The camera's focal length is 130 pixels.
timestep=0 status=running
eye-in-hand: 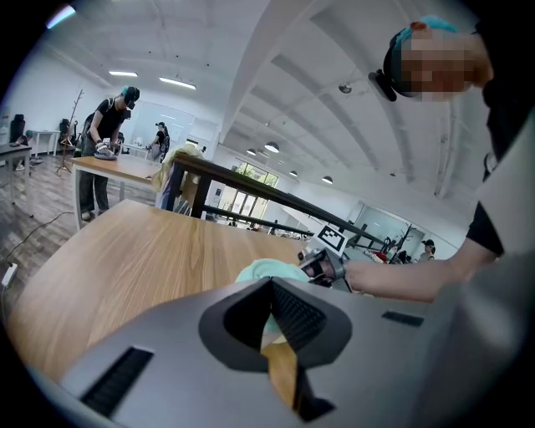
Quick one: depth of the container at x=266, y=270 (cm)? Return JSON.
{"answer_cm": 15}
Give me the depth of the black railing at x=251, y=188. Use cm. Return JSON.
{"answer_cm": 70}
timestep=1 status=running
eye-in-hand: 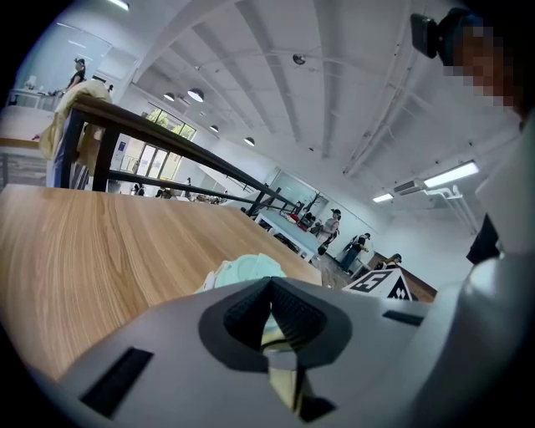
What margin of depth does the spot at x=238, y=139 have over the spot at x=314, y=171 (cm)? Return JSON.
{"answer_cm": 79}
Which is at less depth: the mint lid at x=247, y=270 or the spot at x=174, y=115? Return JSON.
{"answer": "mint lid at x=247, y=270"}
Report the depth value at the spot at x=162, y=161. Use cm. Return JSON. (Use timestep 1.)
{"answer_cm": 442}
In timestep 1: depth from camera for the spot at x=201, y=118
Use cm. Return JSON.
{"answer_cm": 485}
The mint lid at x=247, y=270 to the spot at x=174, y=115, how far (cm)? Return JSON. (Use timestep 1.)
{"answer_cm": 729}
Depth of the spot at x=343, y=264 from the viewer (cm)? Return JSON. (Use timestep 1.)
{"answer_cm": 485}
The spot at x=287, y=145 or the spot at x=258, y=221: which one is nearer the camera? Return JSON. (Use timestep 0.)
{"answer": "spot at x=258, y=221"}
